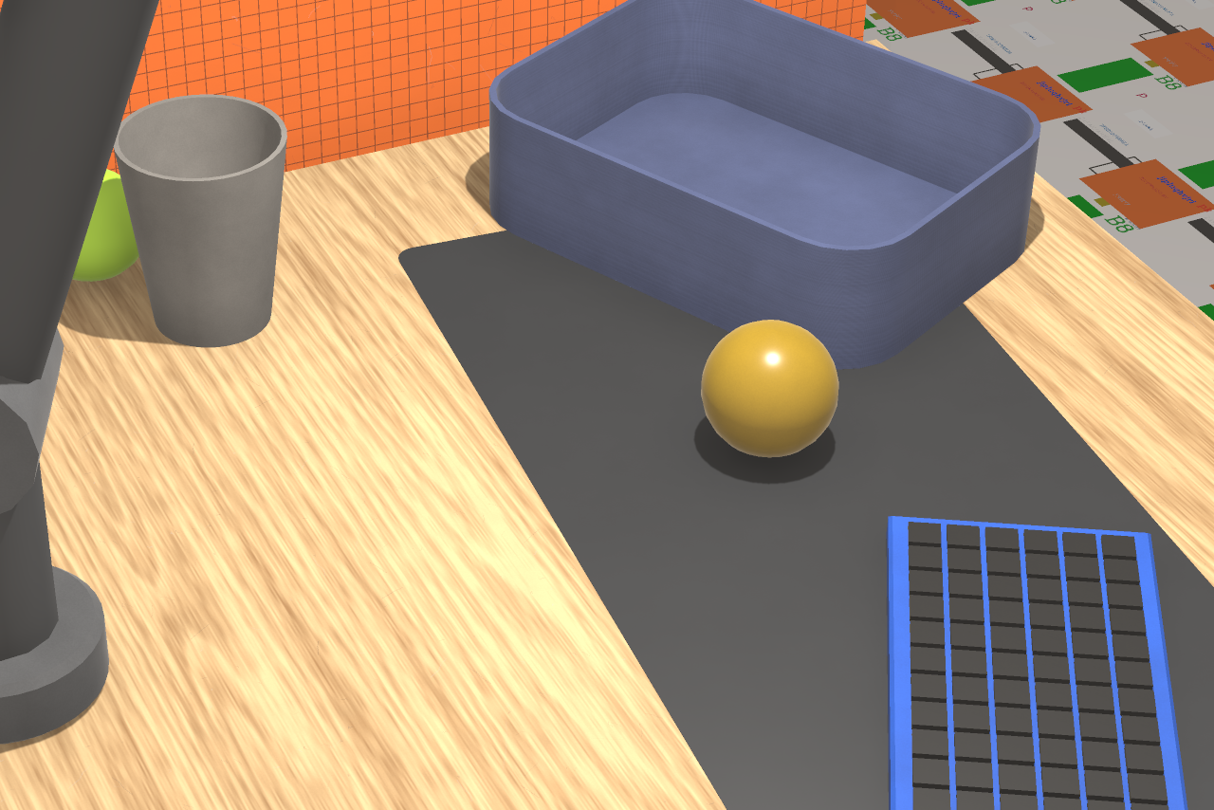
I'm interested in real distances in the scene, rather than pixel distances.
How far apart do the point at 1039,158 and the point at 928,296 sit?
1688mm

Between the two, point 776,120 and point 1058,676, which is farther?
point 776,120

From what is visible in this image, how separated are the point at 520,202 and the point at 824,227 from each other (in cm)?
18.0

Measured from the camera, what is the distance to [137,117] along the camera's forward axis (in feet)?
4.829

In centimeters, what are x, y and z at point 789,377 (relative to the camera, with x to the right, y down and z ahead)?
(9.2, -1.4, 137.8)

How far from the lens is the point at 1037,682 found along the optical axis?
1.258 m

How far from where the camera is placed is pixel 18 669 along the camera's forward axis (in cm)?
122.3

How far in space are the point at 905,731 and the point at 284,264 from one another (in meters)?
0.512

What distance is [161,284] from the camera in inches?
57.95

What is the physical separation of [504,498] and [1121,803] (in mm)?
362

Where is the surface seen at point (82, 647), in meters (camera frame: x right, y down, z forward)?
(-0.237, 0.109, 1.237)

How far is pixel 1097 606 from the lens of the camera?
4.288ft

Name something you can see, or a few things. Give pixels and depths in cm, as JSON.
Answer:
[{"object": "cup", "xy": [209, 219], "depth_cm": 143.4}]

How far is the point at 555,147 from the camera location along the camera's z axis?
1.539m

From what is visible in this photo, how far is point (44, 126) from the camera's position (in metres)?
1.068

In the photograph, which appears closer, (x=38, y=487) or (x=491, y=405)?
(x=38, y=487)

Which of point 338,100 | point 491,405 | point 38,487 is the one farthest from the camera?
point 338,100

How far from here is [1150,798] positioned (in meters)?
1.198
